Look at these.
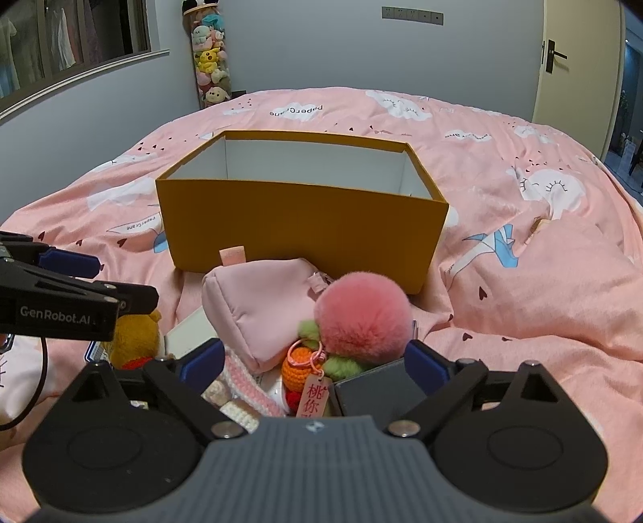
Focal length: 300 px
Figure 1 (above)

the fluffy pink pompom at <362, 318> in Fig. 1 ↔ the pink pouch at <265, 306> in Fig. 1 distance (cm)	8
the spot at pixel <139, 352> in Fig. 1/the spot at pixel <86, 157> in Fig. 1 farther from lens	spot at pixel <86, 157> in Fig. 1
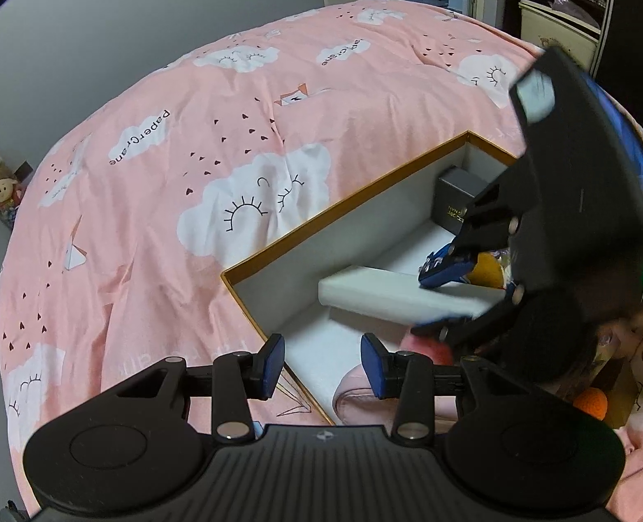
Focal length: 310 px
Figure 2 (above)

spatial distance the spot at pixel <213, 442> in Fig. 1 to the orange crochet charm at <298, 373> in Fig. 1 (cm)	17
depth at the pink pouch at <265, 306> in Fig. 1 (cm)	25
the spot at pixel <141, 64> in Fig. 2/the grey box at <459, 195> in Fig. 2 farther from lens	spot at pixel <141, 64> in Fig. 2
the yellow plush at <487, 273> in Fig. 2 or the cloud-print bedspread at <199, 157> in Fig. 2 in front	yellow plush
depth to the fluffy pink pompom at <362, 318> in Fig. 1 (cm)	21
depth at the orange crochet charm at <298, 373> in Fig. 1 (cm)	22
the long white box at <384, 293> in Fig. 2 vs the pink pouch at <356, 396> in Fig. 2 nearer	pink pouch
